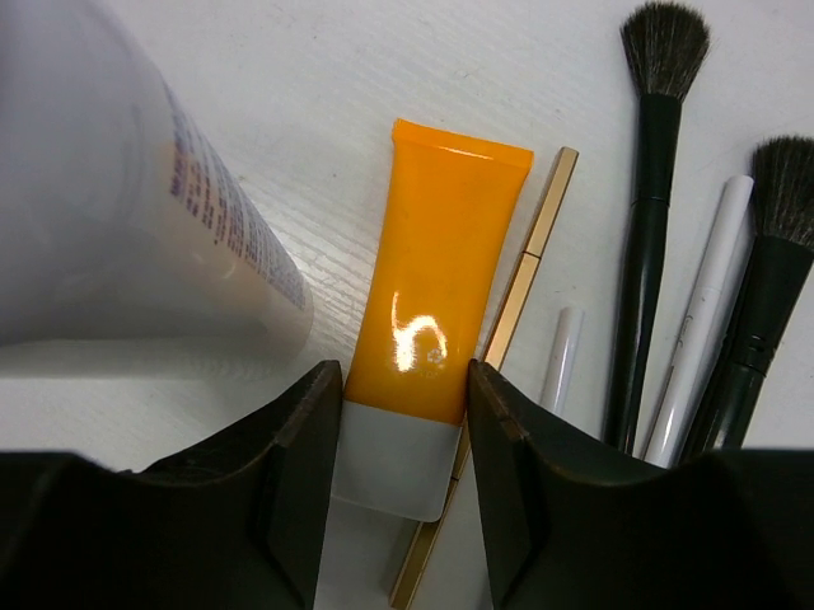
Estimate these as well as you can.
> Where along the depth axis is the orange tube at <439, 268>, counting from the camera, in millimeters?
around 144 mm
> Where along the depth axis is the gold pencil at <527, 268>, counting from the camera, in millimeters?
around 160 mm
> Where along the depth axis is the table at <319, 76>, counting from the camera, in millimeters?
around 170 mm
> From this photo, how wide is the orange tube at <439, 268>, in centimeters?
around 3.3 cm
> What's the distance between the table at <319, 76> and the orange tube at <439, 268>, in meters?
around 0.082 m
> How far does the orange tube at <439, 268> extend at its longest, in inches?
around 4.3 in
